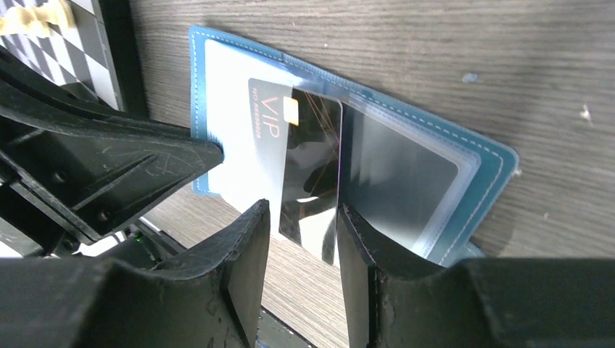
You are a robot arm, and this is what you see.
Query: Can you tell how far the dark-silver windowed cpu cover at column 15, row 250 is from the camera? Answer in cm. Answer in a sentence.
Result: I'd need a view that shows the dark-silver windowed cpu cover, and this one doesn't.
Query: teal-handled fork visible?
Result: no
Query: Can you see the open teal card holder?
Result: yes
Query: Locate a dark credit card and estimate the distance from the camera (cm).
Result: column 312, row 130, 13.4 cm
